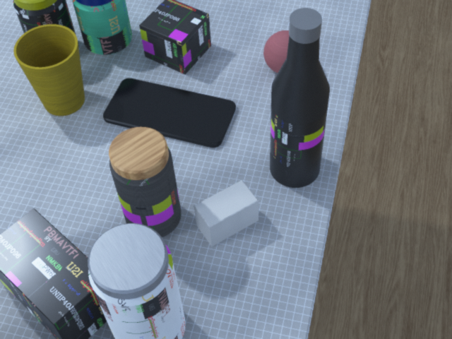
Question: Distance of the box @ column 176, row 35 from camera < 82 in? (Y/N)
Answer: Y

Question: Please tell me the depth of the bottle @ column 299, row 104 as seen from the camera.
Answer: I'd estimate 26.7 in.

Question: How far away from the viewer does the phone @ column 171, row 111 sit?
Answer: About 33.8 in.

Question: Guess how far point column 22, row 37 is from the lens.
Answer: The camera is 32.3 in from point column 22, row 37.

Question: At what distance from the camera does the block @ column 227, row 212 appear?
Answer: 28.5 in, roughly.

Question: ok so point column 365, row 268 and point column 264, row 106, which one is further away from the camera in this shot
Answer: Point column 365, row 268, by depth.

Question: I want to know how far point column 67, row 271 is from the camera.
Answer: Estimated at 25.8 in.

